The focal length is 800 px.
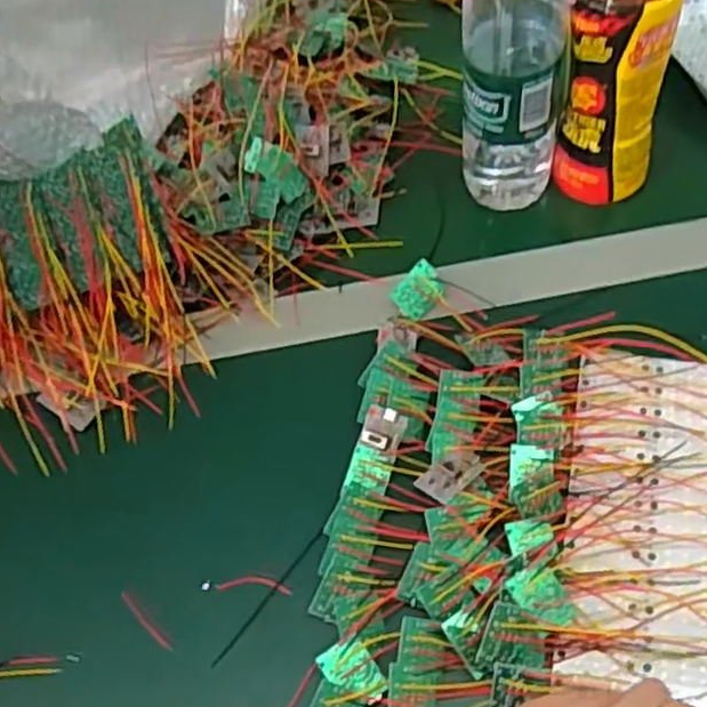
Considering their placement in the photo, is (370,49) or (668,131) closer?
(668,131)

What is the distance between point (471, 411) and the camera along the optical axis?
48.9 centimetres

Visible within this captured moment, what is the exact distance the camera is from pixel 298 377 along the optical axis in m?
0.53

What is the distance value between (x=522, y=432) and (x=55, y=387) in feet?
0.98

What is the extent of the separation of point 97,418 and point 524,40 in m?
0.38

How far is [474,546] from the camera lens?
17.26 inches

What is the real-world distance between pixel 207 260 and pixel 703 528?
369 mm

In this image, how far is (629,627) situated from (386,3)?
58.1 cm

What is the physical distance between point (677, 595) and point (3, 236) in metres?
0.49

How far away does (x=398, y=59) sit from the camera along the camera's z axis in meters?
0.71

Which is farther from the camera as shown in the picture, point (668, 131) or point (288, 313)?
point (668, 131)

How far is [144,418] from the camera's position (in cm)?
51.9

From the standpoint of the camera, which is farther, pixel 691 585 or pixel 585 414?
pixel 585 414

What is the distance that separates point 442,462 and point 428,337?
9.6 cm

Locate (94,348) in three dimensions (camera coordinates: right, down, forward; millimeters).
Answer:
(-164, 1, 535)

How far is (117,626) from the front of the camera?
45.3 cm

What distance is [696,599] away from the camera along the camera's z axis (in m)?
0.42

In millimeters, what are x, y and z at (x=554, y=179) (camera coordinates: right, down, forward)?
(152, -125, 610)

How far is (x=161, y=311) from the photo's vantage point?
0.54 metres

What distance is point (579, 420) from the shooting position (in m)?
0.48

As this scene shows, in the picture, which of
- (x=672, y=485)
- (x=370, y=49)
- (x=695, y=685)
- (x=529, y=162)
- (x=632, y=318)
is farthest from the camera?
(x=370, y=49)

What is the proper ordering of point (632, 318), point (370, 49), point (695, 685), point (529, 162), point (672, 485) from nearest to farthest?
point (695, 685) → point (672, 485) → point (632, 318) → point (529, 162) → point (370, 49)

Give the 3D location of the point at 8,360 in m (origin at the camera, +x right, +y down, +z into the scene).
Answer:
(-0.218, 0.009, 0.535)
